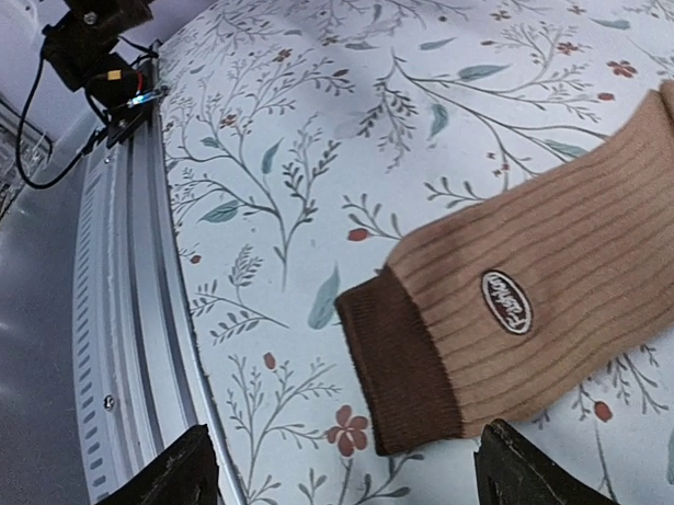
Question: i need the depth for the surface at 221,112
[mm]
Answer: 283 mm.

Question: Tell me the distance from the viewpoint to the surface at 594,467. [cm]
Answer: 8.9 cm.

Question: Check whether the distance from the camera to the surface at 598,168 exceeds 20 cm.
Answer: No.

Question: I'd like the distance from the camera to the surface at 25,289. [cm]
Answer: 33.9 cm.

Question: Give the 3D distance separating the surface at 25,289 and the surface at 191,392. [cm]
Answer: 34.3 cm.

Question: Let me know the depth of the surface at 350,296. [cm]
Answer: 15.0 cm.

